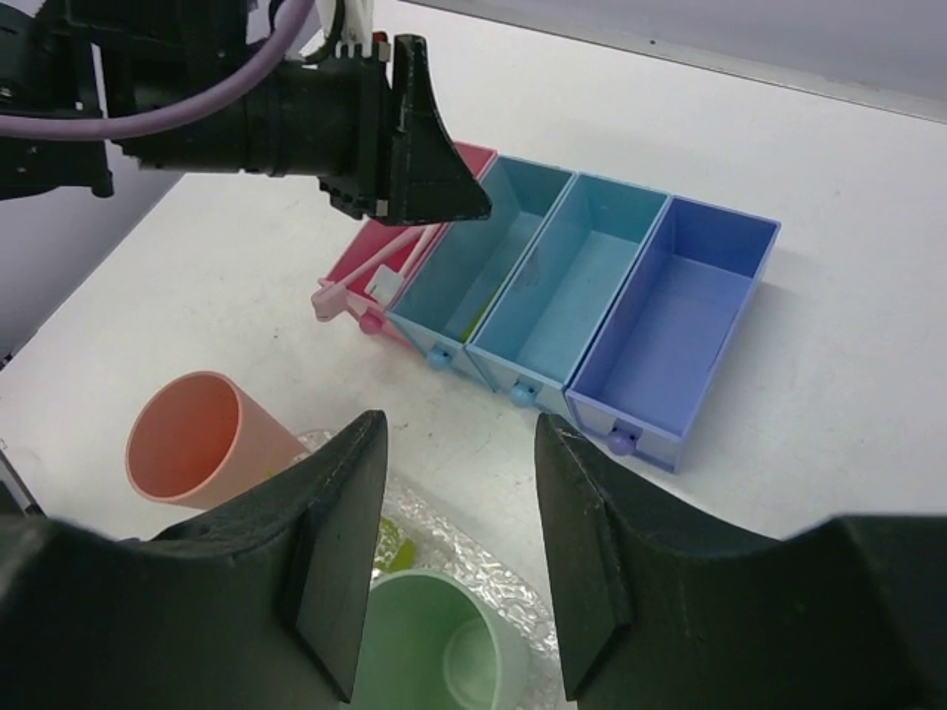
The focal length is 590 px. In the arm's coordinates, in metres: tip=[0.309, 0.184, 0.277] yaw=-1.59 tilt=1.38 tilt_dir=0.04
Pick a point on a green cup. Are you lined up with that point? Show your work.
Green cup: pixel (438, 651)
Going straight down, the gripper lands at: (589, 574)
Gap right in the image ~ -0.094 m
Gap up in the image ~ -0.046 m
Image right, in the arm's axes = (cos(yaw), sin(yaw)) = (cos(-1.59), sin(-1.59)) = (-0.019, -1.000)
Image up, in the arm's axes = (-sin(yaw), cos(yaw)) = (1.000, -0.019)
Move = gap right * image right + gap up * image up = -0.094 * (-0.019, -1.000) + (-0.046) * (1.000, -0.019) = (-0.044, 0.095) m
Goal = tip + move = (0.309, 0.184) + (-0.044, 0.095) = (0.265, 0.279) m
Distance to move = sqrt((-0.044)**2 + 0.095**2) = 0.105 m
Lined up (within 0.02 m)? 0.105 >= 0.02, so no
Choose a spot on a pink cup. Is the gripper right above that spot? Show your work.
Pink cup: pixel (201, 443)
Going straight down, the gripper lands at: (589, 574)
Gap right in the image ~ -0.264 m
Gap up in the image ~ 0.090 m
Image right, in the arm's axes = (cos(yaw), sin(yaw)) = (cos(-1.59), sin(-1.59)) = (-0.019, -1.000)
Image up, in the arm's axes = (-sin(yaw), cos(yaw)) = (1.000, -0.019)
Move = gap right * image right + gap up * image up = -0.264 * (-0.019, -1.000) + 0.090 * (1.000, -0.019) = (0.095, 0.262) m
Goal = tip + move = (0.309, 0.184) + (0.095, 0.262) = (0.404, 0.446) m
Distance to move = sqrt(0.095**2 + 0.262**2) = 0.279 m
Lined up (within 0.02 m)? 0.279 >= 0.02, so no
